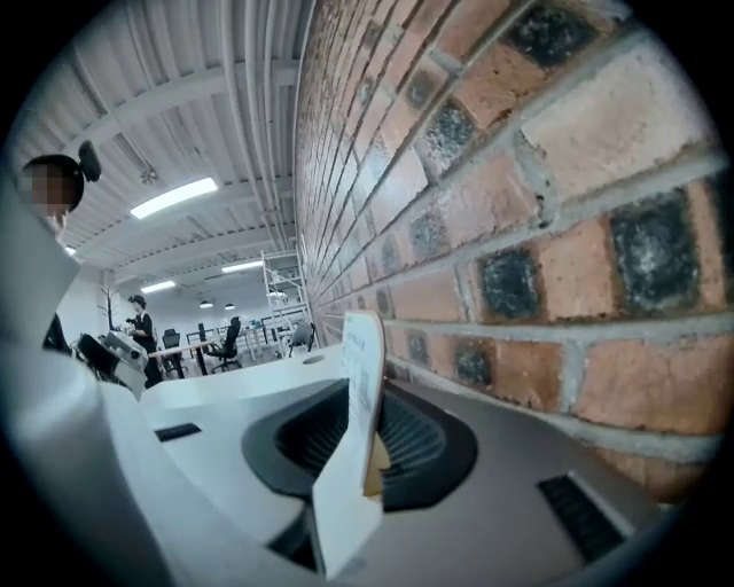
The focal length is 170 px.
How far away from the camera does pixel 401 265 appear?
20.1cm

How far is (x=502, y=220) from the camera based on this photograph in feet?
0.283

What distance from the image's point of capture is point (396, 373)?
0.903ft

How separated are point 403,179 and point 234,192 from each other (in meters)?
3.148

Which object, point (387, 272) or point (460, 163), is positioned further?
point (387, 272)

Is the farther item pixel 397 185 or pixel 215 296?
pixel 215 296

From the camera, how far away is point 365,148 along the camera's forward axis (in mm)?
211

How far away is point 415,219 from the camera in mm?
161

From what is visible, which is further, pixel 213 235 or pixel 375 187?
pixel 213 235

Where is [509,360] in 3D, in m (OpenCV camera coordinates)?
(0.101, 0.047, 0.096)

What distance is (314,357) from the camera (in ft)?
1.458

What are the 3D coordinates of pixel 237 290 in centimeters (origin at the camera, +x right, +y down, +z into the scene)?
(-333.9, -6.4, 395.1)

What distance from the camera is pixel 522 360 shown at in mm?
87

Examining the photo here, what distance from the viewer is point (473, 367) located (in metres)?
0.128

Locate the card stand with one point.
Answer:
[361,368]

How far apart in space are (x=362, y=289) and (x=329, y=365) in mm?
191

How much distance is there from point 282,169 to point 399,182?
9.513 feet

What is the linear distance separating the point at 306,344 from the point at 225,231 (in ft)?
12.074
